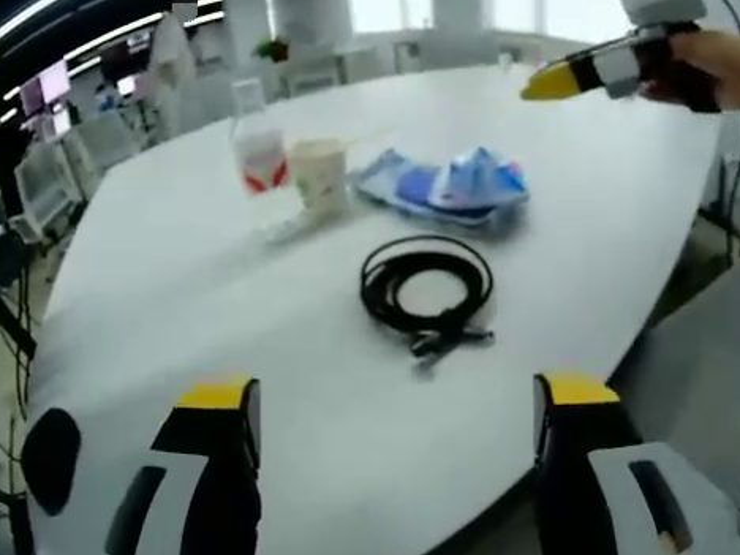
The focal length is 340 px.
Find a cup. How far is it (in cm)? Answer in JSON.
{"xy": [317, 160], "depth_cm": 35.4}
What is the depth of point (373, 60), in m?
3.182
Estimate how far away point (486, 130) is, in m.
0.624
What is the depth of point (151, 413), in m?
0.190
